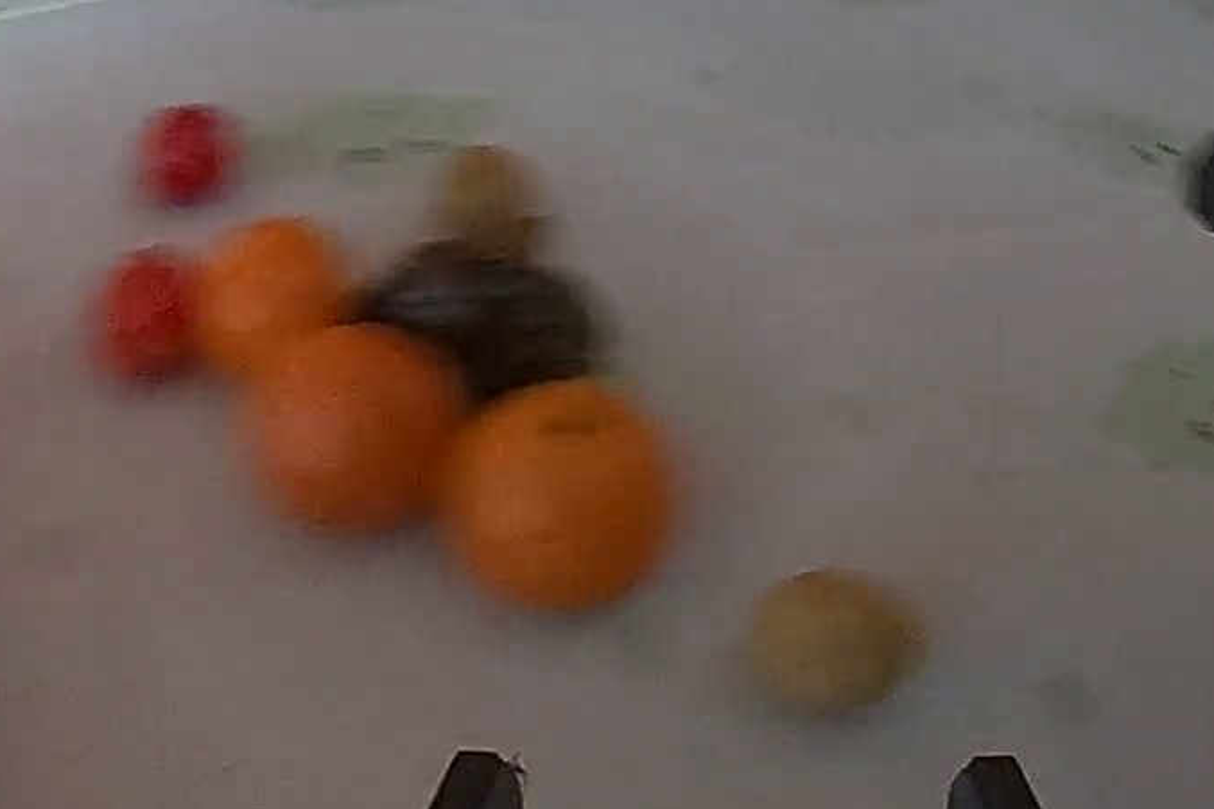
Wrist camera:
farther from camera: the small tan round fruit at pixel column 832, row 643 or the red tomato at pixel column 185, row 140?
the red tomato
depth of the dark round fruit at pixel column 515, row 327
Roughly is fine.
8 in
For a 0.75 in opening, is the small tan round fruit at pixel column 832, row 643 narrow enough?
no
